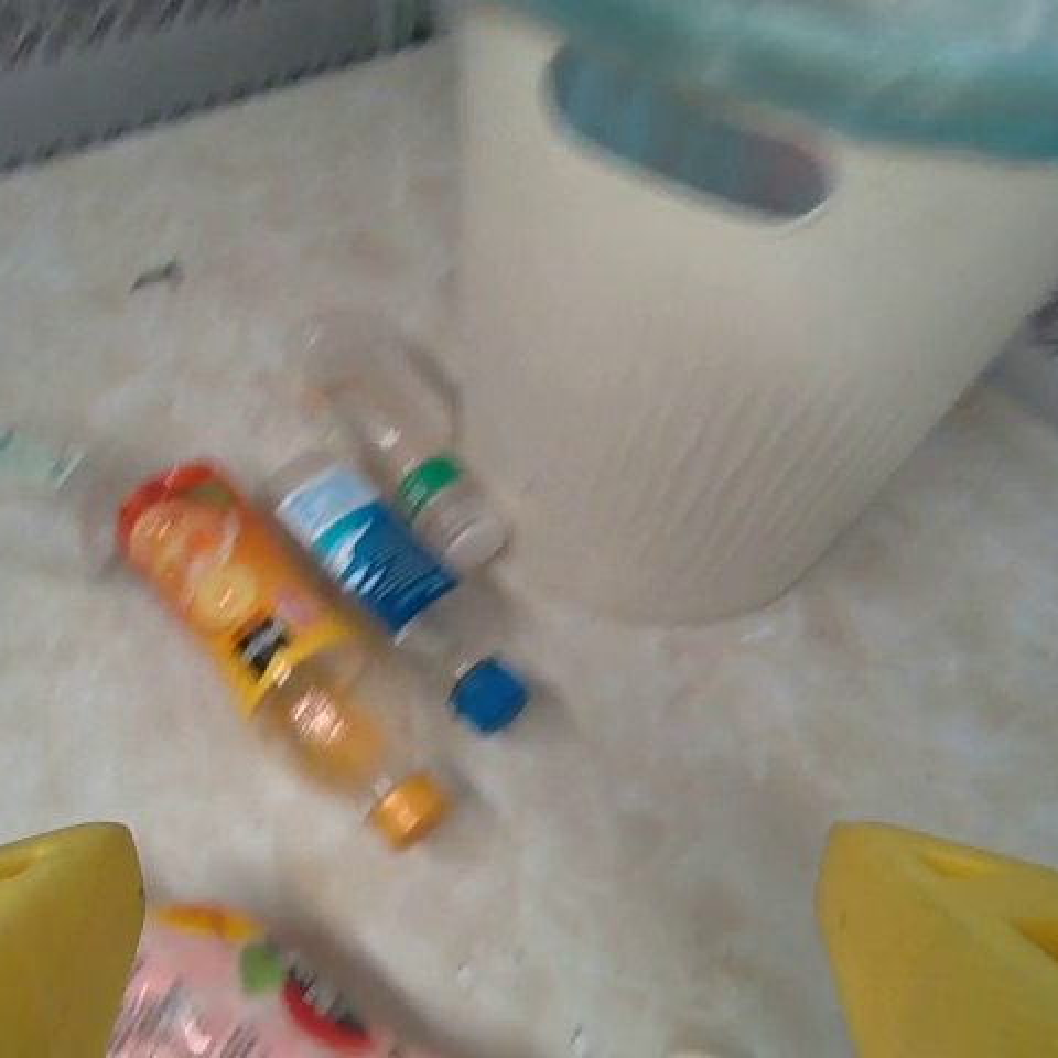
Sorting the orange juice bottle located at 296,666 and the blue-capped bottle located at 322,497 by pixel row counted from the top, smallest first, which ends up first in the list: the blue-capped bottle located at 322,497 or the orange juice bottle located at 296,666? the blue-capped bottle
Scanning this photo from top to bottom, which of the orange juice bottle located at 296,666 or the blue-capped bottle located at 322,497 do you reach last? the orange juice bottle
